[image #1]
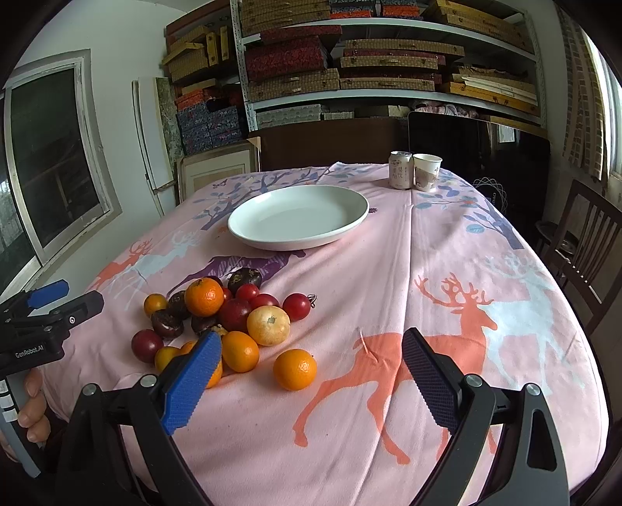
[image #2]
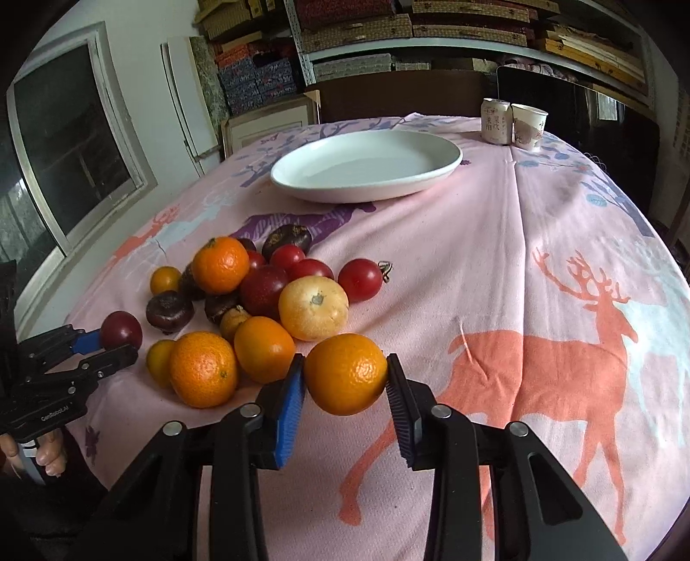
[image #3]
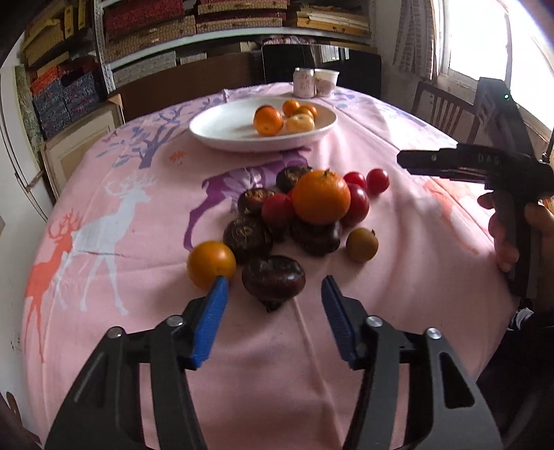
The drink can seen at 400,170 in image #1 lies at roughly 52 cm from the camera.
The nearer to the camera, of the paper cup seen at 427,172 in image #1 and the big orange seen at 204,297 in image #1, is the big orange.
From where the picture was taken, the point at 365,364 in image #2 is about 10 cm away.
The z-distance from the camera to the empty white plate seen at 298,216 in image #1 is 47 cm.
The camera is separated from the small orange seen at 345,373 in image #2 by 10 cm.
